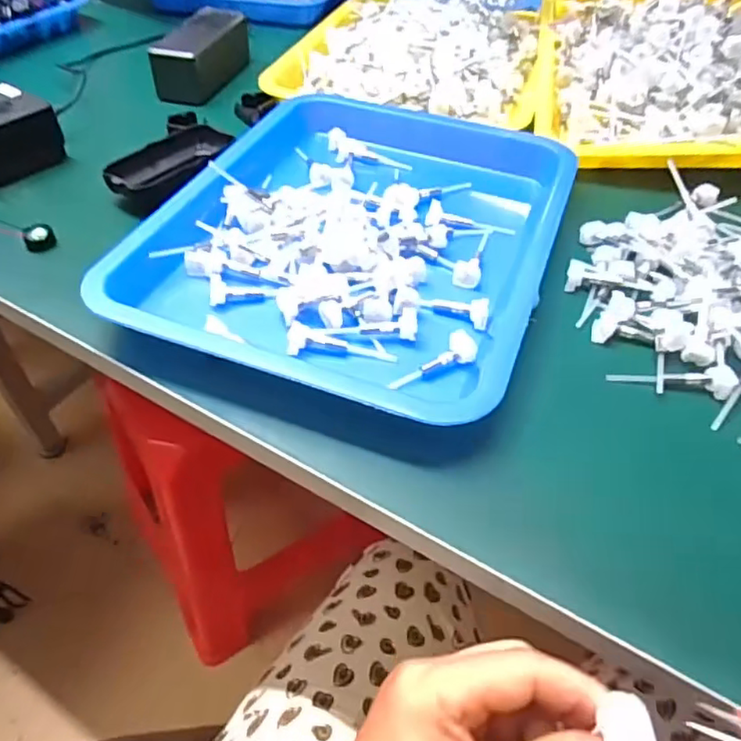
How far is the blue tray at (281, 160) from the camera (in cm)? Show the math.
Opposite edges: (90, 268), (502, 399)
Real span ≈ 32.1 cm
Span in pixels = √((502 - 90)² + (399 - 268)²) = 432 px
Focal length ≈ 600 px
Distance = focal length × real span / span in pixels = 600 × 32.1 / 432 = 44.6 cm
